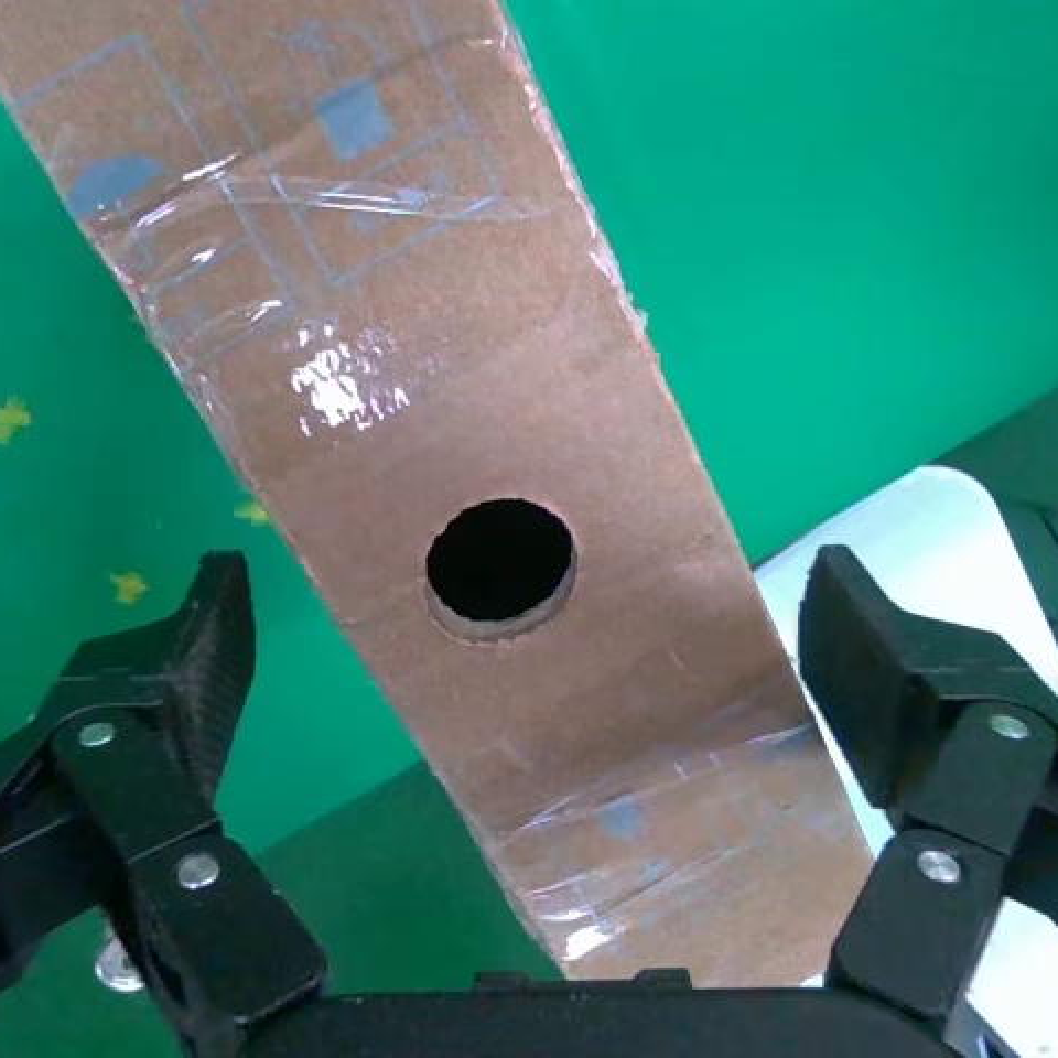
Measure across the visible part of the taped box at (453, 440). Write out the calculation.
Real size ≈ 5.0 cm
Edges: (290, 542), (642, 324)
Size in pixels = √((642 - 290)² + (542 - 324)²) = 414 px
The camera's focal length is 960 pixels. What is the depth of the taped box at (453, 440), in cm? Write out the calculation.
Depth = focal length × real size / size in pixels = 960 × 5.0 / 414 = 11.6 cm
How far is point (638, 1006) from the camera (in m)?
0.075
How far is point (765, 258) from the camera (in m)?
0.349
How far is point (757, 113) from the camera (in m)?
0.328
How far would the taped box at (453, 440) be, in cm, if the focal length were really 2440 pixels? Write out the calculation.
Depth = focal length × real size / size in pixels = 2440 × 5.0 / 414 = 29.5 cm
